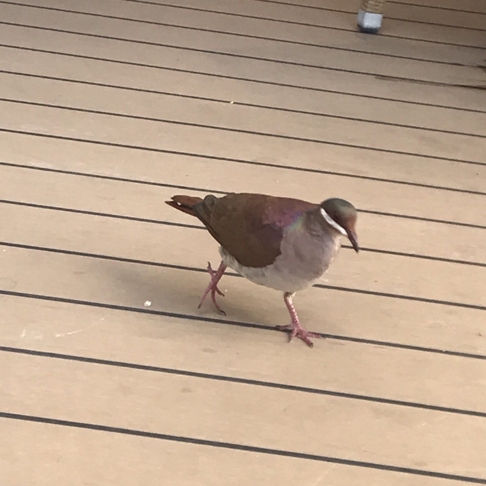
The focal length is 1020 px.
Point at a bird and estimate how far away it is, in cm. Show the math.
Location: (273, 242)
Edges: (165, 201), (357, 251)
Span in the image = sqrt((357 - 165)**2 + (251 - 201)**2) = 198 px
Actual span ~ 23.5 cm
Distance = focal length * actual span / span in the image = 1020 * 23.5 / 198 = 121.1 cm
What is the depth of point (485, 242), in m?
1.478
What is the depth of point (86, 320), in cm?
127.8
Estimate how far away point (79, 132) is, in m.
1.624
